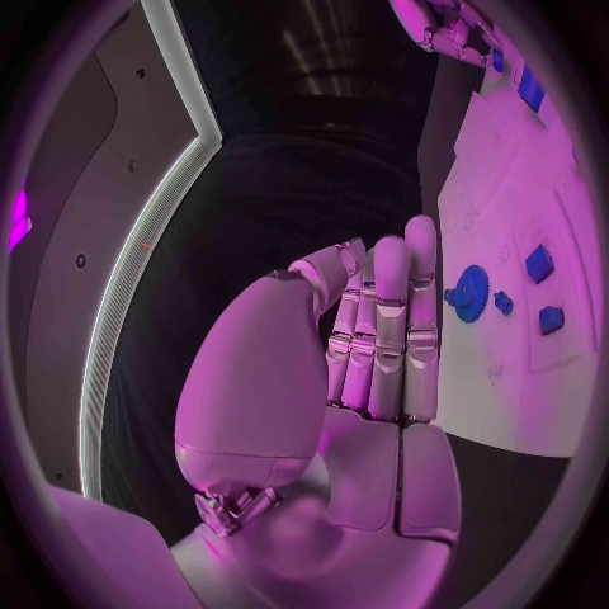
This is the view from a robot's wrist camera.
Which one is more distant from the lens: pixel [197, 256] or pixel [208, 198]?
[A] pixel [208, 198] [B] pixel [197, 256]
A

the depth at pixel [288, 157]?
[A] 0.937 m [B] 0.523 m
A

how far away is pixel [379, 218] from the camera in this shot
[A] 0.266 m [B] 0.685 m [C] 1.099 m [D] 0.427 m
B

